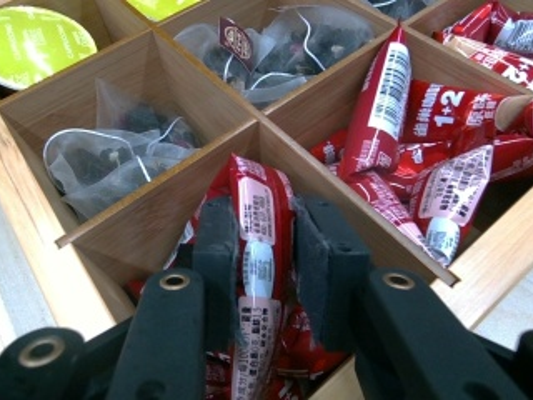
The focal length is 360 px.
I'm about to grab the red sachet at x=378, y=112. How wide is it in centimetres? About 1.6 cm, judging by the image.
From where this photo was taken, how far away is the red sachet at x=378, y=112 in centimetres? 11.8 cm.
